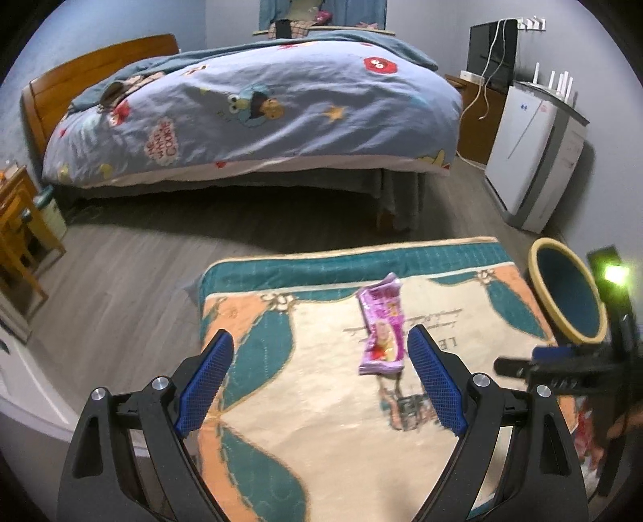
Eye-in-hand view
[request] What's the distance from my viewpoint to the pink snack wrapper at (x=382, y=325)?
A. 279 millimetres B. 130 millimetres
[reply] A.
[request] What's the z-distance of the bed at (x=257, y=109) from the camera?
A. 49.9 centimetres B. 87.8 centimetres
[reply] A.
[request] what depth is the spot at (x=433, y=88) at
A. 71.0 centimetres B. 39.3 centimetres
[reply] B.
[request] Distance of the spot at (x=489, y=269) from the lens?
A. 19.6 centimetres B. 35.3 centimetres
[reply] B.
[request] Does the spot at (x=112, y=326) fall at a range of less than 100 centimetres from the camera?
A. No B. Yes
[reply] B.
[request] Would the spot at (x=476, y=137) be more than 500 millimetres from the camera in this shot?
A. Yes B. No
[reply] A.
